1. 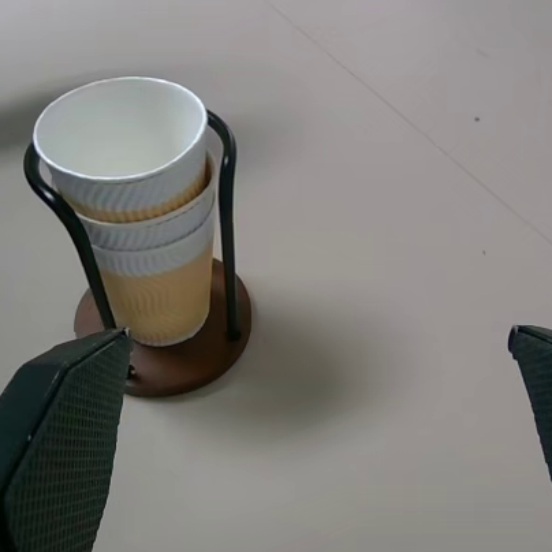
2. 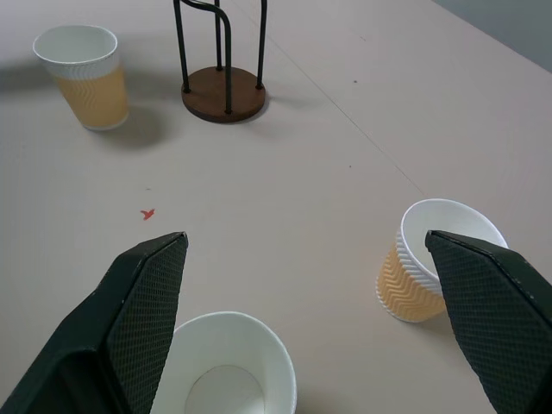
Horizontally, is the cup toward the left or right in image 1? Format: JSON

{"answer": "left"}

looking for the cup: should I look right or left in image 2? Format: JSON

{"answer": "left"}

